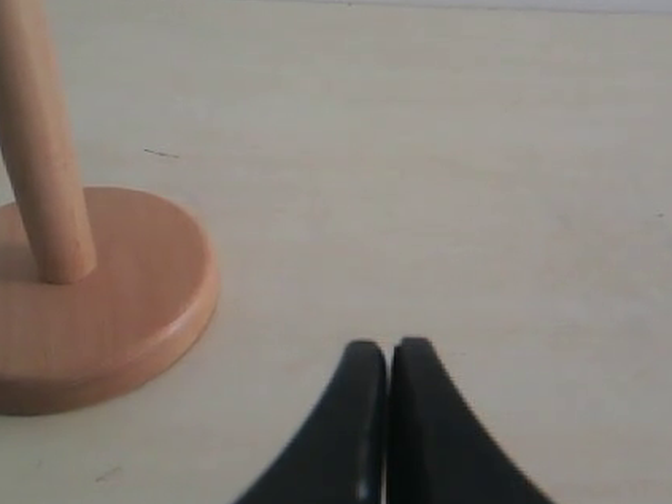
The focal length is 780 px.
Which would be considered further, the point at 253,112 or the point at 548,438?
the point at 253,112

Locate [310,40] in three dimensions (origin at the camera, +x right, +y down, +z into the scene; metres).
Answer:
(-0.020, -0.162, 0.595)

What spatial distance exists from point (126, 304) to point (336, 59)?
289 mm

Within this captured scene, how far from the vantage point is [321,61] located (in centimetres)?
56.7

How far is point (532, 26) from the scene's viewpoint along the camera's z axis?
62.1 centimetres

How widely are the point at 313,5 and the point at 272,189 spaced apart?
26.4cm

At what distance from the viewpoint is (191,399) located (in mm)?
333

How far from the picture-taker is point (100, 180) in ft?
1.479

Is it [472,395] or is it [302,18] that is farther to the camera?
[302,18]

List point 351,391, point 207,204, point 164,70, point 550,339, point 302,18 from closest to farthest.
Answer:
point 351,391 < point 550,339 < point 207,204 < point 164,70 < point 302,18

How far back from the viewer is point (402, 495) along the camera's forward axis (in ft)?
0.319

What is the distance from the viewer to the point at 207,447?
31.5cm

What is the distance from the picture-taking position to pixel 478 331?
359 mm

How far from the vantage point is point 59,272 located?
1.158ft

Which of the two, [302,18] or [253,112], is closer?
[253,112]

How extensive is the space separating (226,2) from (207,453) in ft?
1.450

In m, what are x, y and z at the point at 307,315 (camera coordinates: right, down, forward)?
(-0.013, 0.029, 0.368)

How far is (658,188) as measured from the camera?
447mm

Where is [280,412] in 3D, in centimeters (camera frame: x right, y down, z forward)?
(-2.2, 6.4, 32.7)

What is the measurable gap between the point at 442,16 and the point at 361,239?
301mm

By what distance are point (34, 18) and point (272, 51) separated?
0.312 meters

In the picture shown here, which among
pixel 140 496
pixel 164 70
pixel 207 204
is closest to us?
pixel 140 496

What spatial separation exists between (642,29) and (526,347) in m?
0.387
